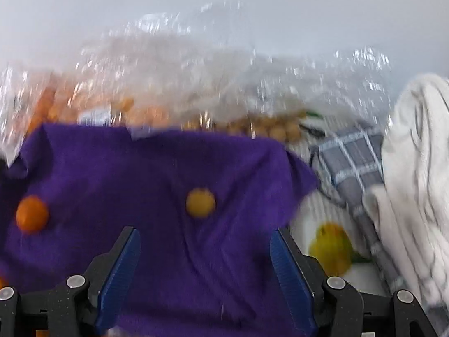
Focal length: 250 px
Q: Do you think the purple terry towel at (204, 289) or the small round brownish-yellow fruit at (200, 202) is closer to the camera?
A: purple terry towel
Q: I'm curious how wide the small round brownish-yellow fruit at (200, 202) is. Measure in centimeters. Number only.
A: 2.8
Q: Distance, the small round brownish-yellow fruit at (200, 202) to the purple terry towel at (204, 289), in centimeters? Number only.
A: 8.0
